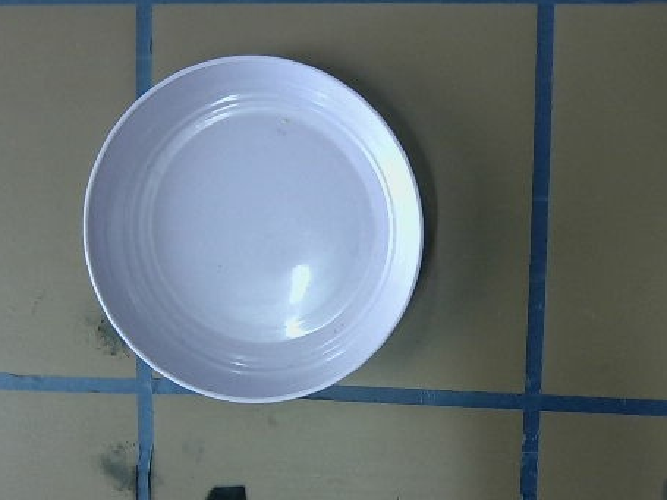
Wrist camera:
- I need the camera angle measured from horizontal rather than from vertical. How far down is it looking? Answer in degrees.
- 79 deg
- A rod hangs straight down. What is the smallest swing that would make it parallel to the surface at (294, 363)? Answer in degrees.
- 53 deg
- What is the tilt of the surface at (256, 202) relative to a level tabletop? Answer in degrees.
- 1 deg
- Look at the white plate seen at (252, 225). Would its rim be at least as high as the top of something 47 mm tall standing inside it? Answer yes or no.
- no
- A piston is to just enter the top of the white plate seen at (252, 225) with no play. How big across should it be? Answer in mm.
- 191 mm
